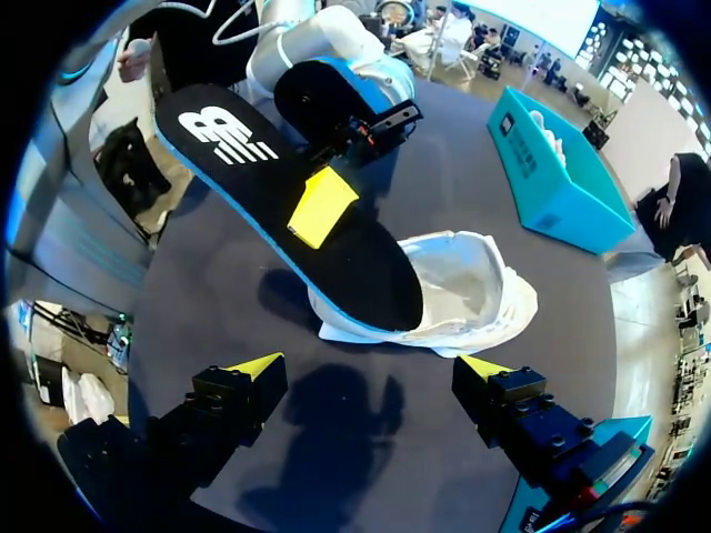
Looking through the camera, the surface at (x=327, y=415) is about 230mm away.
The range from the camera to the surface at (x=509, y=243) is 346mm.
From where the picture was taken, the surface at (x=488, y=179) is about 401mm away.
